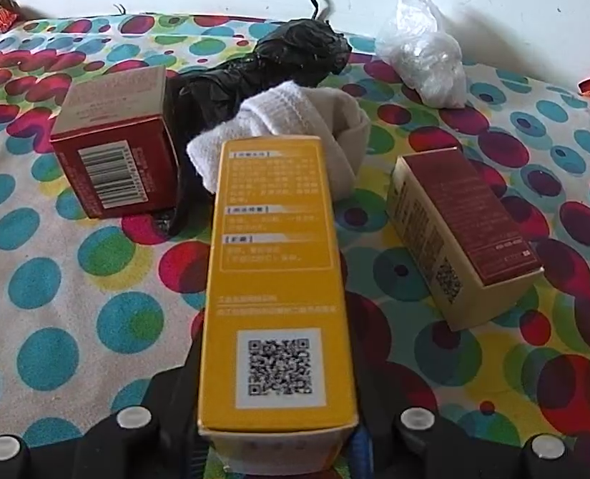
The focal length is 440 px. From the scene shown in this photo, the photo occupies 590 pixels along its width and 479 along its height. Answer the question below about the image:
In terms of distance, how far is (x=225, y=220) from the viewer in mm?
107

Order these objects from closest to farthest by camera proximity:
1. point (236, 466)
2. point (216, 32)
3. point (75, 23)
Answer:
point (236, 466) → point (216, 32) → point (75, 23)

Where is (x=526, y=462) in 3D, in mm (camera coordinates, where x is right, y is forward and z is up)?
(43, 65, -41)

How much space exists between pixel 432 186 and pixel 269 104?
0.211ft

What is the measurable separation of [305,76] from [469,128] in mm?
96

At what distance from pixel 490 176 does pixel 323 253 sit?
13.4cm

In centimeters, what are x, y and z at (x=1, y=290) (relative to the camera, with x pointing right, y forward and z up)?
(-11.7, 14.6, -2.2)

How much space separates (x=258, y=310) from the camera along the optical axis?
0.093 m

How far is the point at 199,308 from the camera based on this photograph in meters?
0.149

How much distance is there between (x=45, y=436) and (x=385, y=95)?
23.1 cm

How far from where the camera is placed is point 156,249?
0.537 feet

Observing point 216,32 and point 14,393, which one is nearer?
point 14,393

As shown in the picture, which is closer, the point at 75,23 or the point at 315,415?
the point at 315,415

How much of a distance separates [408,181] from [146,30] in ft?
0.793

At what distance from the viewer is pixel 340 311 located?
0.094m

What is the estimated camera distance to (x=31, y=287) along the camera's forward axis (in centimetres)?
14.9

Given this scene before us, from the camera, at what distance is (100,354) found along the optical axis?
0.134 metres

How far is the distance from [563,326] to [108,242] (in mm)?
183

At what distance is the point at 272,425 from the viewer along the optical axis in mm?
79

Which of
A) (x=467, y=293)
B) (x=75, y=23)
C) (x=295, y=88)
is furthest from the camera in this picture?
(x=75, y=23)

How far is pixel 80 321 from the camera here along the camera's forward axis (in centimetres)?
14.2

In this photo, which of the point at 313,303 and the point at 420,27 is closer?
the point at 313,303

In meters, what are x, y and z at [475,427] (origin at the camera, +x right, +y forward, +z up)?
(0.058, 0.122, -0.060)
